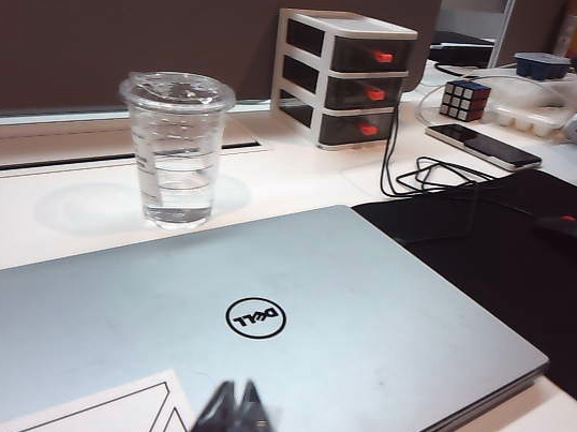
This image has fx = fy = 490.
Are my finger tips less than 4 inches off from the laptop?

No.

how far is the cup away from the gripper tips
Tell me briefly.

The fingertips are 12.8 inches from the cup.

